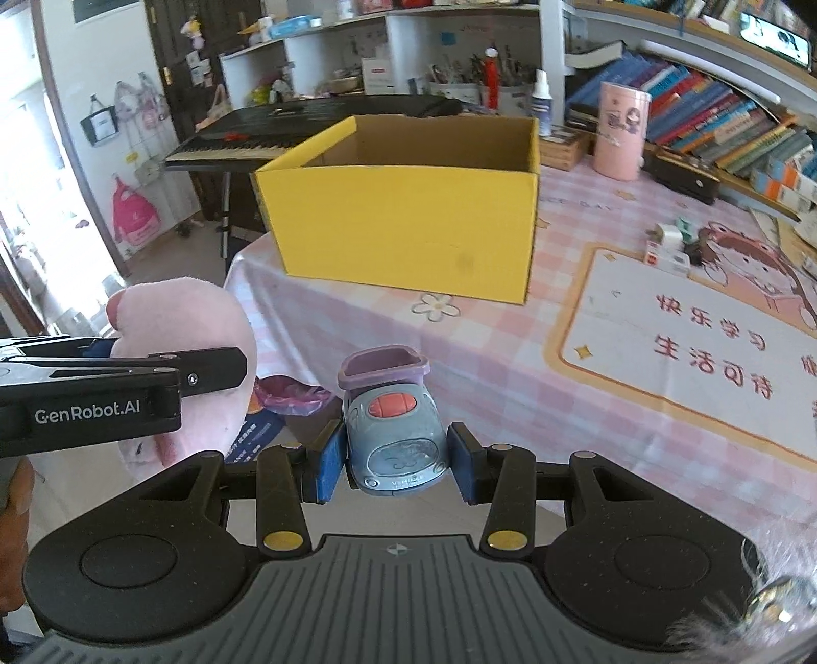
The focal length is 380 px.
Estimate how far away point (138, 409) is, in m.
0.095
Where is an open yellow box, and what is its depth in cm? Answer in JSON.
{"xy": [408, 224], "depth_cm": 28.8}
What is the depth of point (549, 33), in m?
0.487
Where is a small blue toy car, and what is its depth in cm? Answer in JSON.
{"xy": [395, 440], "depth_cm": 11.5}
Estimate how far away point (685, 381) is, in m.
0.231
